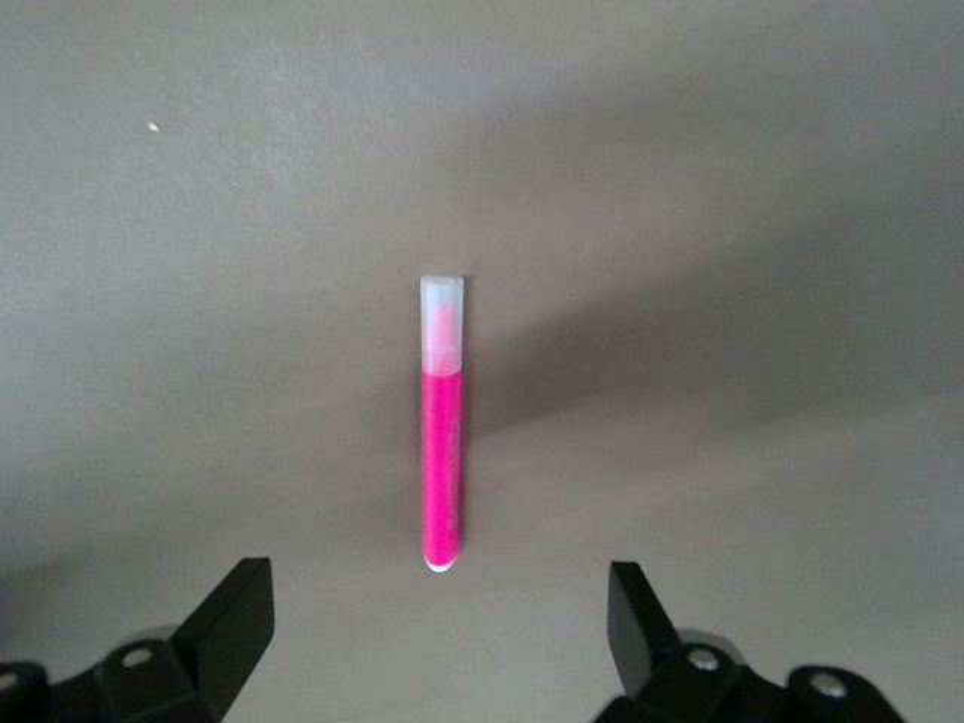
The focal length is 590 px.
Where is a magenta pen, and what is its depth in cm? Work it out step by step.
Pixel: (439, 437)
Edge pixels: (420, 424), (461, 424)
Size in the image = 461 - 420 = 41 px
Physical size ~ 1.7 cm
Distance from the camera = focal length * physical size / size in the image = 590 * 1.7 / 41 = 24.5 cm
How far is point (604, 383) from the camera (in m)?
0.236
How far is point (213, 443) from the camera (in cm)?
25.3
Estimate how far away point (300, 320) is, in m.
0.230
